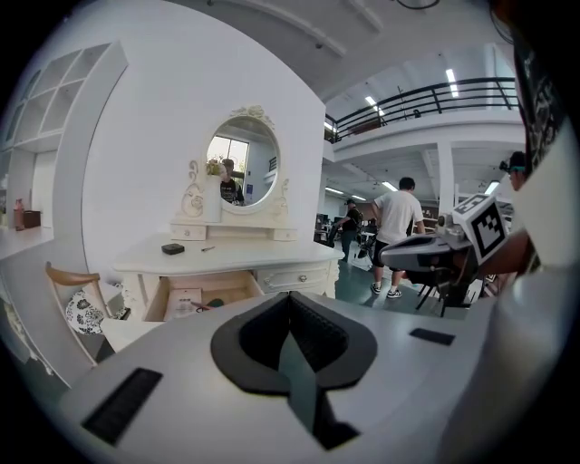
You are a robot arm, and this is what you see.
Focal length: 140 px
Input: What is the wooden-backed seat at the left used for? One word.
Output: Sitting
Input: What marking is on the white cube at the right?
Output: It has a black and white square marker pattern, like a printed code.
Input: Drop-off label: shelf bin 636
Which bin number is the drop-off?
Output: Bin 636
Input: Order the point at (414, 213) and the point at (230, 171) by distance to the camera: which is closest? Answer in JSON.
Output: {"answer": "point at (230, 171)"}
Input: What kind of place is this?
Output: It is a large indoor workspace with white walls and an upper level with a railing.
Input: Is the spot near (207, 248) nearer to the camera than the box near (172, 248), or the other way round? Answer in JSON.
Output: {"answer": "box"}
